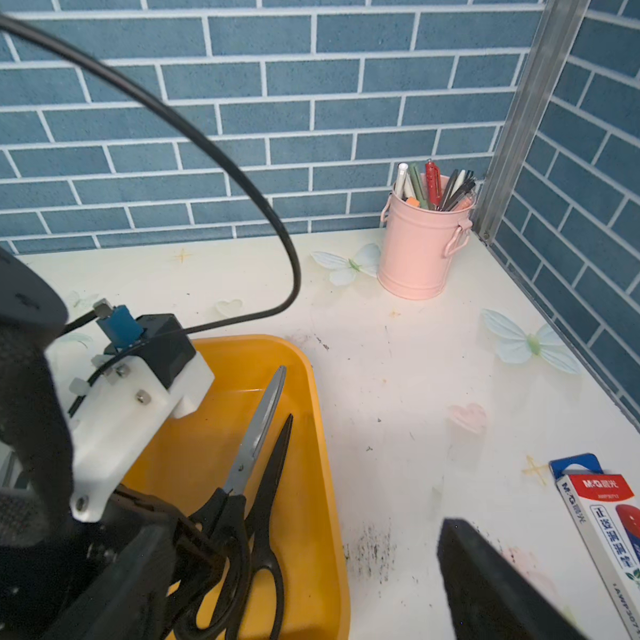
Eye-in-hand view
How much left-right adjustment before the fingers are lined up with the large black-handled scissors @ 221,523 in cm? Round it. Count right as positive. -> -5
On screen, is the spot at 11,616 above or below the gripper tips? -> below
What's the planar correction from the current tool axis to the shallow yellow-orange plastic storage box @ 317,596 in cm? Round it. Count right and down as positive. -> (+1, +18)
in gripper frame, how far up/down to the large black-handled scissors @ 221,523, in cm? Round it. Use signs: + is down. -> +12
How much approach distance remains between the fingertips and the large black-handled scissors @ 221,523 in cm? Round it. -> 9
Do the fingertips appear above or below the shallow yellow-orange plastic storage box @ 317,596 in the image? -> above
